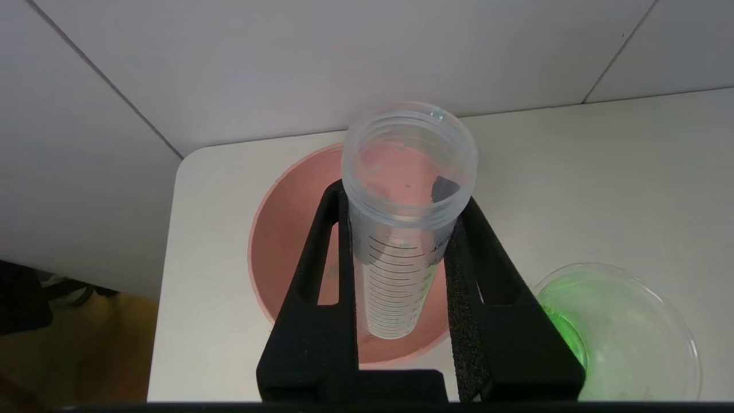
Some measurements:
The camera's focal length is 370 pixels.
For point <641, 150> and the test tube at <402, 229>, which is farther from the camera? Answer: Point <641, 150>
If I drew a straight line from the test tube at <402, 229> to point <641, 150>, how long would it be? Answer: 34.7 centimeters
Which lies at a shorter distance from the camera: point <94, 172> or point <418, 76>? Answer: Point <418, 76>
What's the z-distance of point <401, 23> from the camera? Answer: 25.3 centimeters
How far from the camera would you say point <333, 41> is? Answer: 26.2 centimeters
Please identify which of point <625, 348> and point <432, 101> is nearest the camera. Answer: Point <625, 348>
